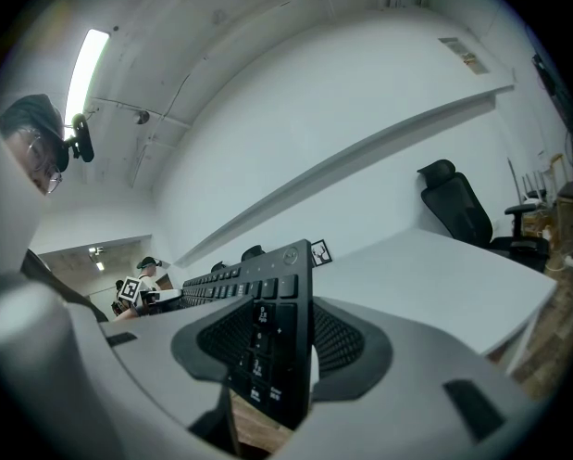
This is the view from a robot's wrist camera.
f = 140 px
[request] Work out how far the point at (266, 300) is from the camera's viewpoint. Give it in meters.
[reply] 0.110 m
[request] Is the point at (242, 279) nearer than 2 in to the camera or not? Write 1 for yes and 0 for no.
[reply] 0
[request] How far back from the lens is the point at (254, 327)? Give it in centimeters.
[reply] 10.4 cm
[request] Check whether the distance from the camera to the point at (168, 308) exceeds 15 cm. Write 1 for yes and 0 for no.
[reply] 1
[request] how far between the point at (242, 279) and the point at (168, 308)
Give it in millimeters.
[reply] 354 mm
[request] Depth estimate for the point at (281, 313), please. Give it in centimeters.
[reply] 10.0 cm
